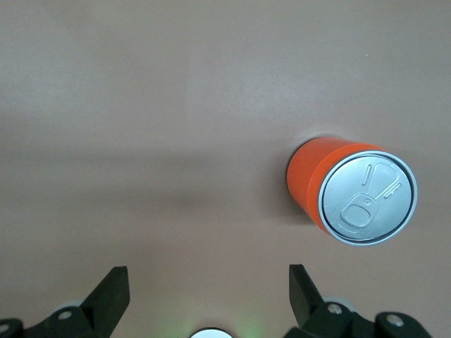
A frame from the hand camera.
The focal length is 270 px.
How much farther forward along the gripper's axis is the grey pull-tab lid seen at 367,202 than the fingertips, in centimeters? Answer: 27.6 centimetres
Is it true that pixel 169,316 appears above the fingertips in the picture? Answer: No
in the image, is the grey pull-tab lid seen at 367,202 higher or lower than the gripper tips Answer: Higher
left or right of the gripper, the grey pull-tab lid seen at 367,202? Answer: Right
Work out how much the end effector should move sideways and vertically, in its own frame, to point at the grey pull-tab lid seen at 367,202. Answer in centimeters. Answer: 24.3 centimetres right; 2.5 centimetres down
